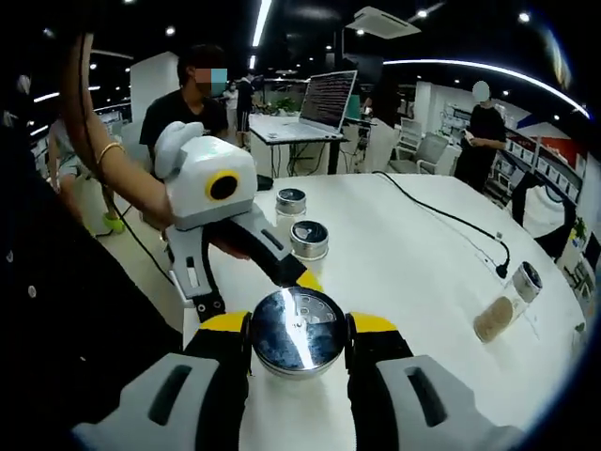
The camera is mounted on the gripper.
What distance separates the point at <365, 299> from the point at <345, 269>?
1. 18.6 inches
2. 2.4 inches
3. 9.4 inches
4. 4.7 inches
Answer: 2
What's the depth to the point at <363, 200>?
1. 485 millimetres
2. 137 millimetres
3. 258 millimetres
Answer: 1
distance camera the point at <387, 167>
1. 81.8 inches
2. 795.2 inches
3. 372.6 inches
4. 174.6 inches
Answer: 1
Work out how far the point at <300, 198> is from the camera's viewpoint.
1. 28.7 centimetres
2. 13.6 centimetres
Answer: 1
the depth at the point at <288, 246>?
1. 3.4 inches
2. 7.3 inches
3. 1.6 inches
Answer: 2
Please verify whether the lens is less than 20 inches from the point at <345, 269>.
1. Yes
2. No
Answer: 1
